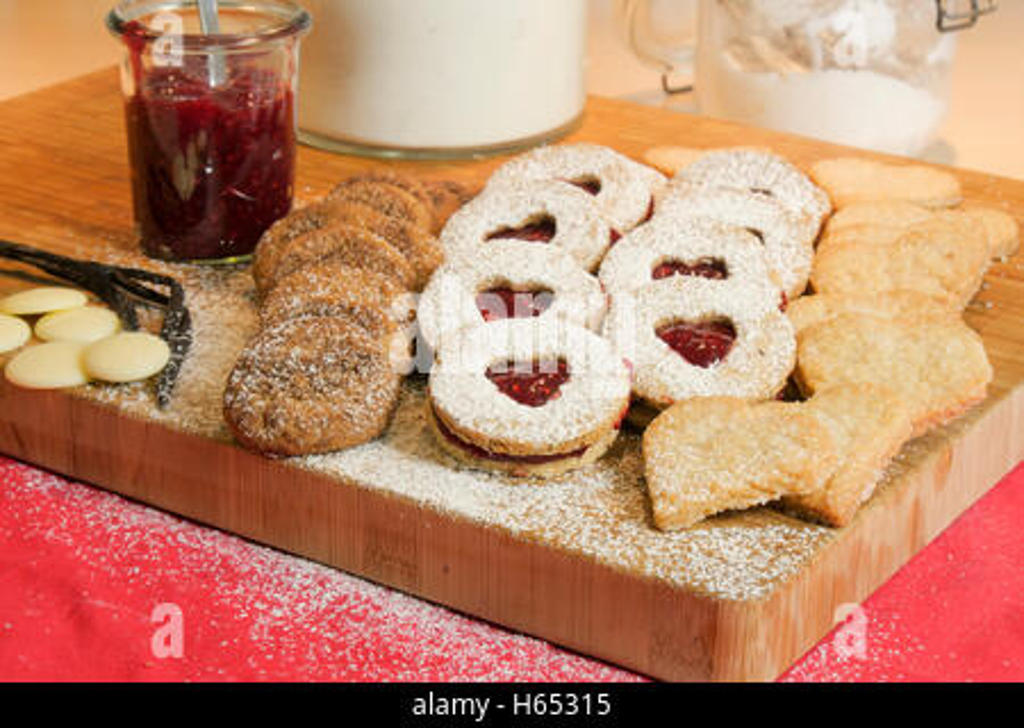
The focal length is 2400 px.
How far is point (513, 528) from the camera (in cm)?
62.5
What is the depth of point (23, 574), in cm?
64.6
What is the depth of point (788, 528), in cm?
62.9
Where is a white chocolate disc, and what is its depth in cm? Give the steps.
Location: (78, 324)
Edges: (37, 328), (119, 321)
Size in the image = sqrt((119 - 37)^2 + (328 - 321)^2) = 82 px
Real size ≈ 2.5 cm
Depth = focal length * real size / size in the image = 2400 * 2.5 / 82 = 73.2 cm
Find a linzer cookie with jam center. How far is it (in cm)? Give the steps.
Location: (529, 396)
Edges: (428, 401), (629, 392)
Size in the image = sqrt((629 - 428)^2 + (401 - 392)^2) = 201 px
Real size ≈ 5.5 cm
Depth = focal length * real size / size in the image = 2400 * 5.5 / 201 = 65.7 cm
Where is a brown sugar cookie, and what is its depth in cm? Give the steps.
Location: (897, 362)
Edges: (797, 346), (991, 376)
Size in the image = sqrt((991 - 797)^2 + (376 - 346)^2) = 196 px
Real size ≈ 5.6 cm
Depth = focal length * real size / size in the image = 2400 * 5.6 / 196 = 68.6 cm
